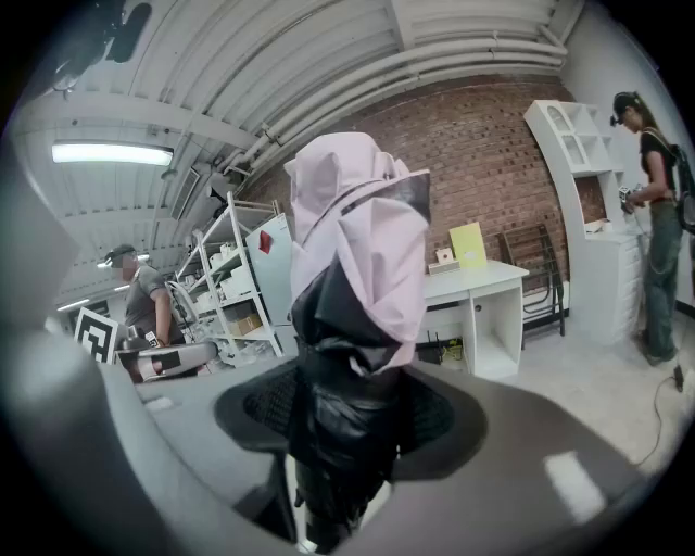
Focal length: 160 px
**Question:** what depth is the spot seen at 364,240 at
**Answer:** 61 millimeters

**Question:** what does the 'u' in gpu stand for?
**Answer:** unit

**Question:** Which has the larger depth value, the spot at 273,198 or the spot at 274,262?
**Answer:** the spot at 273,198

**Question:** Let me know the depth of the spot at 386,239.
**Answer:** 62 millimeters

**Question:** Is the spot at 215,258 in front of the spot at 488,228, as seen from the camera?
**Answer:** no

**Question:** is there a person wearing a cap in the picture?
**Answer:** yes, there's someone in a cap.

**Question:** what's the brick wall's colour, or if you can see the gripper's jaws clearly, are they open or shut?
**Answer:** the gripper's jaws aren't clearly visible, but the brick wall is reddish brown.

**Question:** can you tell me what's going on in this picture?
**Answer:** it's a fisheye view of a room with a brick wall and white furniture, with pink and black material bundled up in the middle and a person standing on each side.

